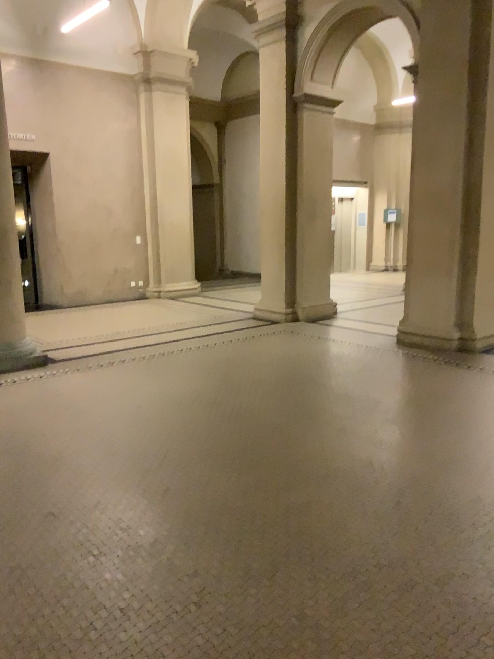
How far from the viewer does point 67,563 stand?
2.32m

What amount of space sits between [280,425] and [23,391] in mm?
2262

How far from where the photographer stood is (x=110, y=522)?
8.65 ft

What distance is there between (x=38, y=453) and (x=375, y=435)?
2.18m

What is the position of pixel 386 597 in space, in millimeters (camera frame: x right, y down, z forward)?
(538, 1056, 2105)

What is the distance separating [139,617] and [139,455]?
143 cm

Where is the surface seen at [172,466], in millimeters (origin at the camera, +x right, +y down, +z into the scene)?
(-437, 853, 3254)

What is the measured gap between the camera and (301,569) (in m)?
2.28

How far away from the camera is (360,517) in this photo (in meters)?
2.65

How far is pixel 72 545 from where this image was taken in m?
2.45

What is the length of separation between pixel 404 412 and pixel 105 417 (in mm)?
2210

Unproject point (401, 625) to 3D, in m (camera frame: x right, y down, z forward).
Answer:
(0.56, 1.09, 1.96)

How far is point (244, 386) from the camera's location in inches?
187

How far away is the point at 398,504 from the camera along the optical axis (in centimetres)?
276

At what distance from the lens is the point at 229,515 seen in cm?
270

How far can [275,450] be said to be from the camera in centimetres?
345

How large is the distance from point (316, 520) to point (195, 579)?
2.26 ft
